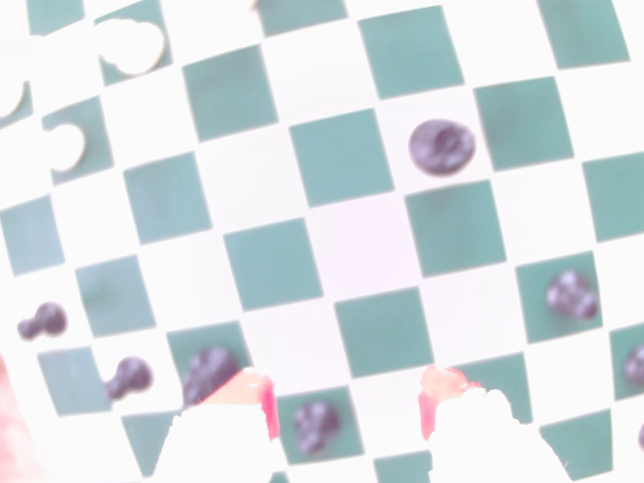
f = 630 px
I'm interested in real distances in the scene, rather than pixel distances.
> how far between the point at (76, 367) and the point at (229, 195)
113mm.
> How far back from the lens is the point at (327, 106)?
244mm.
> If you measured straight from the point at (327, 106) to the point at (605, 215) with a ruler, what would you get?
124mm.
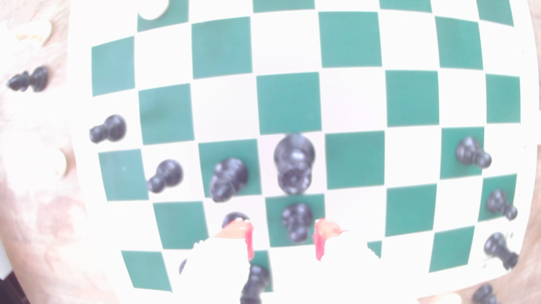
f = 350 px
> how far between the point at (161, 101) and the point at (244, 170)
67mm.
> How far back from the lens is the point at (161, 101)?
199mm.
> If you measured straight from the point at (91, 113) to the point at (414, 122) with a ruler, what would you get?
210mm.
